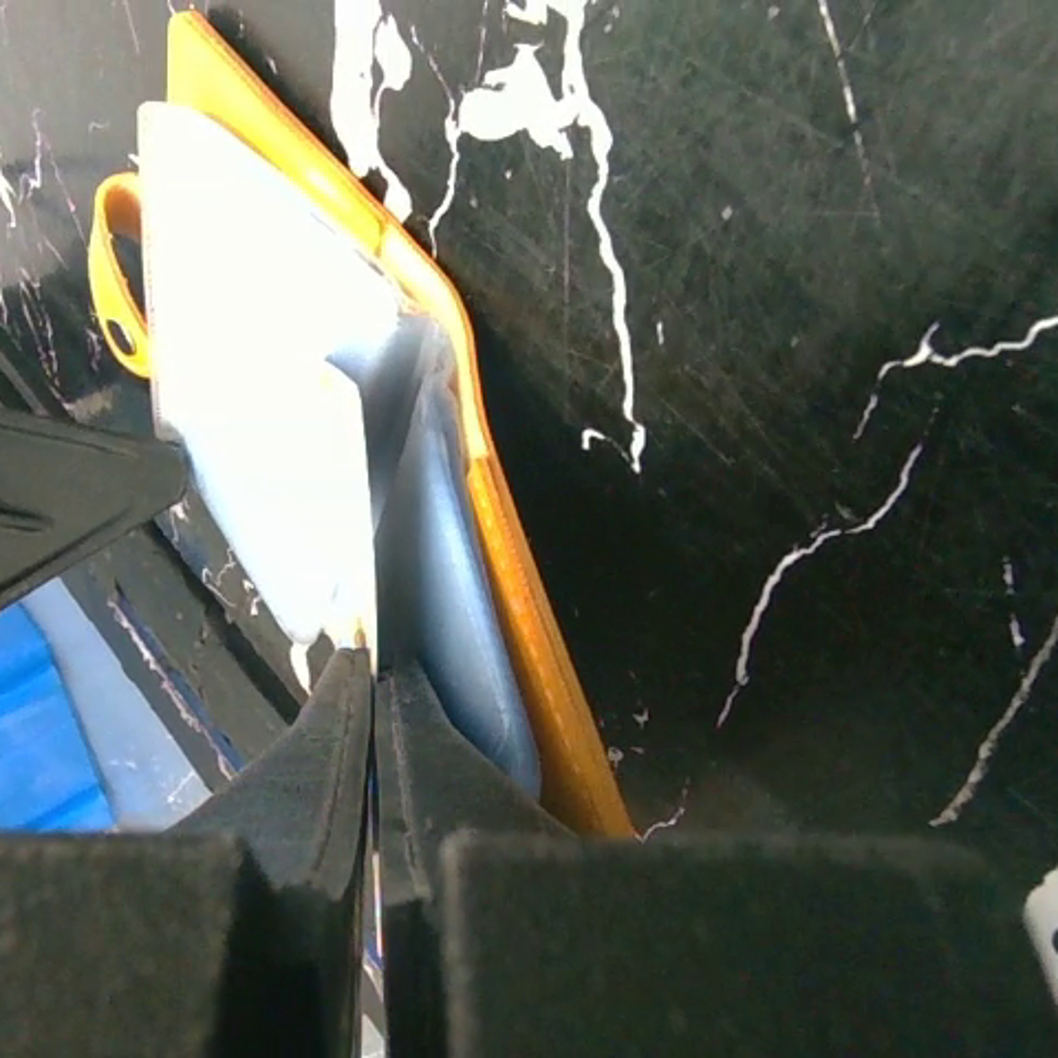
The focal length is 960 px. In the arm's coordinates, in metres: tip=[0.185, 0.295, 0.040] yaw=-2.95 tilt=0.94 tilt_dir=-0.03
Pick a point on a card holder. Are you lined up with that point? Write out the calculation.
Card holder: pixel (448, 512)
Where the gripper would land if lowered vertically: (507, 586)
Gap right in the image ≈ 0.005 m, ignoring height (the point only appears left of the landing spot because of the viewpoint)
Gap up in the image ≈ 0.029 m
Image right, in the arm's axes = (cos(yaw), sin(yaw)) = (cos(-2.95), sin(-2.95)) = (-0.982, -0.190)
Image up, in the arm's axes = (-sin(yaw), cos(yaw)) = (0.190, -0.982)
Move = gap right × image right + gap up × image up = 0.005 × (-0.982, -0.190) + 0.029 × (0.190, -0.982) = (0.001, -0.029) m
Goal = tip + move = (0.185, 0.295) + (0.001, -0.029) = (0.186, 0.266) m
Length of the move = √(0.001² + (-0.029)²) = 0.029 m
Lined up (within 0.02 m)? 0.029 ≥ 0.02, so no
